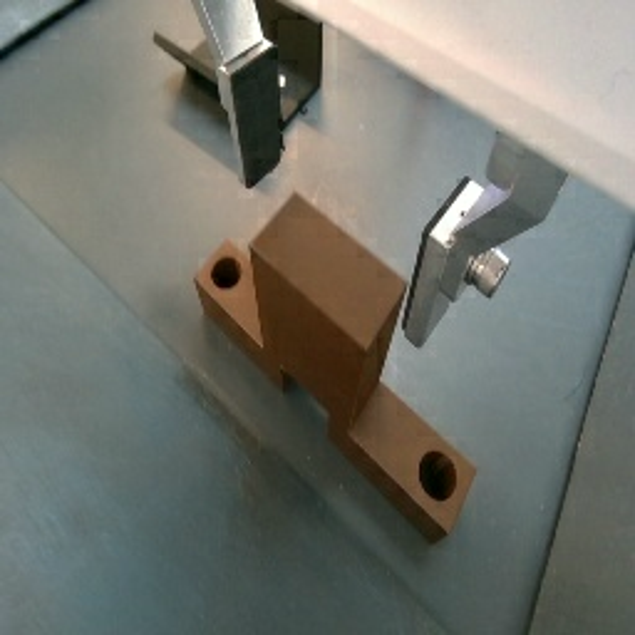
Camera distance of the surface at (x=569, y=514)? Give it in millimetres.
205 mm
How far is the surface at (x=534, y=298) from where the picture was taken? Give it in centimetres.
27.1 cm
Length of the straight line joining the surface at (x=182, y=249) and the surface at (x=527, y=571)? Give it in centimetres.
26.5 cm
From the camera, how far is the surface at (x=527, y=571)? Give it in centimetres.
20.4 cm
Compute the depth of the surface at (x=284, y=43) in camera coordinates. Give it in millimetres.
347 mm
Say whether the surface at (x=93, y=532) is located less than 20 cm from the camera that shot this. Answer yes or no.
yes
